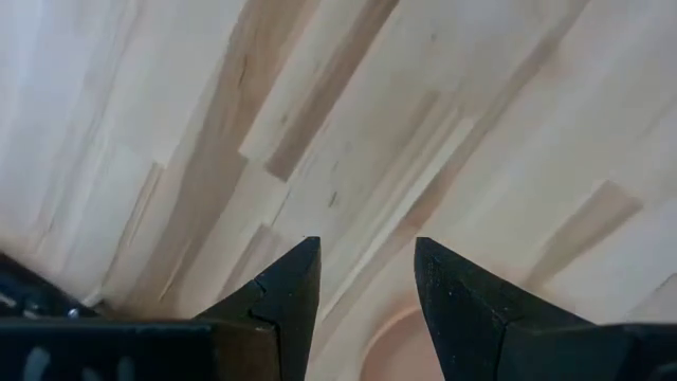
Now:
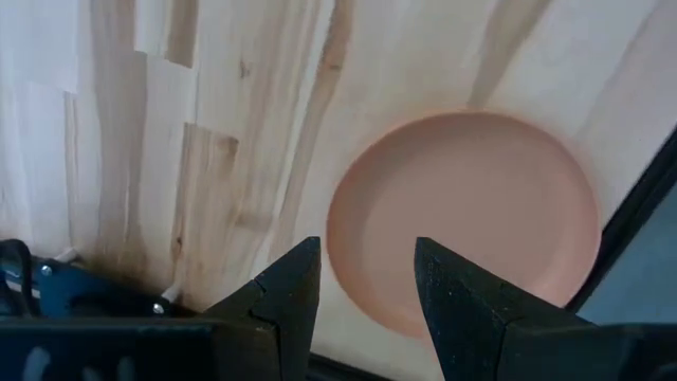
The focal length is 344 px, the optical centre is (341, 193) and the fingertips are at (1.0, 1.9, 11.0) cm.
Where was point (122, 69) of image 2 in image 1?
[218, 164]
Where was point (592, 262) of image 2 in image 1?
out of view
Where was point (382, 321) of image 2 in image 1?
out of view
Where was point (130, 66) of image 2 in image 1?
[228, 163]
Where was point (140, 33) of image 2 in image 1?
[248, 141]
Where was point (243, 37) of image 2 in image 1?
[344, 176]
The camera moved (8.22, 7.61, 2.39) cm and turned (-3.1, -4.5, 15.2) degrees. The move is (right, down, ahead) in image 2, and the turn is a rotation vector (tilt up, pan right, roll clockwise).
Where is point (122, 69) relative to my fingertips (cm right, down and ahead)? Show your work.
Same point in image 1: (218, 164)
Lens distortion: small
Without the rotation = (218, 164) rotated by (3.1, 4.5, -15.2) degrees = (241, 175)
Shift in x = 241 − 122 = 119 px
Pixels from centre = 241 − 341 = -100 px
Depth = (focal length × move right − pixels from centre × move ahead) / shift = (344 × 8.22 − (-100) × 2.39) / 119 = (2827.68 − (-239)) / 119 = 3066.68 / 119 = 25.8 cm
Right of the camera ≈ -16.7 cm
Down from the camera ≈ -9.5 cm
Offset = (right, down, depth) − fingertips = (-16.7, -9.5, 25.8) − (1.0, 1.9, 11.0) = (-17.7, -11.4, 14.8) cm
If I closed now, would that point be between the fingertips? no
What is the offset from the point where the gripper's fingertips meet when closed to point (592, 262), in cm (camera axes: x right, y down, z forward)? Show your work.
Same point in image 1: out of view, so can't triangulate
Depth by eye ≈ 23.6 cm
Right of the camera ≈ 17.5 cm
Down from the camera ≈ 4.8 cm
Offset = (right, down, depth) − fingertips = (17.5, 4.8, 23.6) − (1.0, 1.9, 11.0) = (16.5, 2.9, 12.6) cm
If I closed now, would that point be between the fingertips? no
